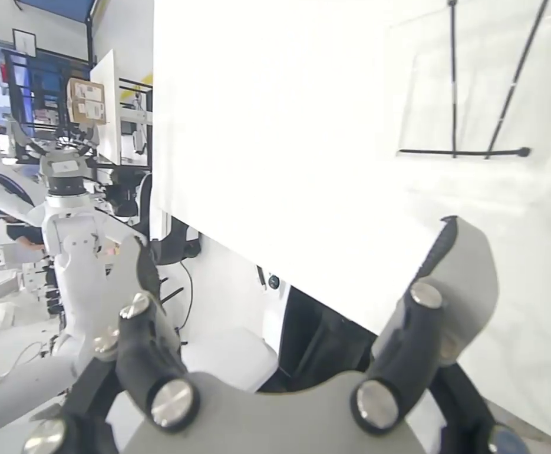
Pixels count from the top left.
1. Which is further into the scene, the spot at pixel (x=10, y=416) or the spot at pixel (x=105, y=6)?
spot at pixel (x=105, y=6)
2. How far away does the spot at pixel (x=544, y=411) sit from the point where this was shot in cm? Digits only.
16.5
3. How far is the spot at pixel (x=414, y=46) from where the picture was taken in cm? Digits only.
21.1
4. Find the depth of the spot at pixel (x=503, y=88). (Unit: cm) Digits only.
17.0
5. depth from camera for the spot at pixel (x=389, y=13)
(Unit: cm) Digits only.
22.4
